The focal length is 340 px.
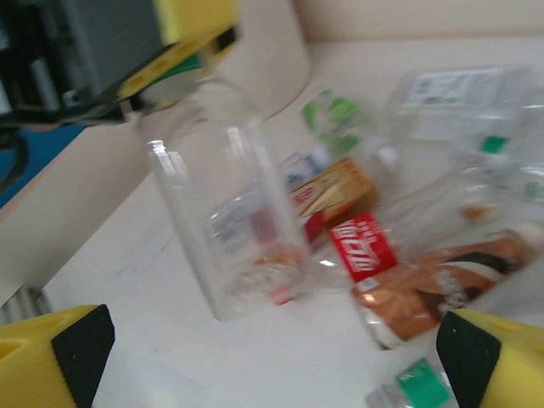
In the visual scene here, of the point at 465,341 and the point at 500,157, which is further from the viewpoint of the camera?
the point at 500,157

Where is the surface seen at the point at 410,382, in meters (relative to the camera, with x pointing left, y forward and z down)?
(-0.098, 0.233, 0.126)

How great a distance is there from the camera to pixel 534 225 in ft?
0.913

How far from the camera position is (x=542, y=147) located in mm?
308

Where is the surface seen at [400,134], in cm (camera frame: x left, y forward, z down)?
(-16.4, 41.9, -8.7)

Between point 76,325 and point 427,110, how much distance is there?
392 mm

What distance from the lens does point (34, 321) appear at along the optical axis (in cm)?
7.9

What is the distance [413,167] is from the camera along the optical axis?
397 millimetres

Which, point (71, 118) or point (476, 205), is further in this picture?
point (476, 205)

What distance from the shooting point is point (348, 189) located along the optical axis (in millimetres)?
346

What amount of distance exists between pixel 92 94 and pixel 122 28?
0.028 m

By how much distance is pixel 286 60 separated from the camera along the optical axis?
54.7 cm

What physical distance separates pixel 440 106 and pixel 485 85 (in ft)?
0.162

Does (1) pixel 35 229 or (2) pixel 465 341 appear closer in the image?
(2) pixel 465 341

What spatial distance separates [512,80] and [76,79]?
40.2 cm

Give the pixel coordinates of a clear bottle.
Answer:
(225,204)

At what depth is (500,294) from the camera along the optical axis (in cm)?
23.3

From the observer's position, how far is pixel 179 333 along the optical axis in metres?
0.404
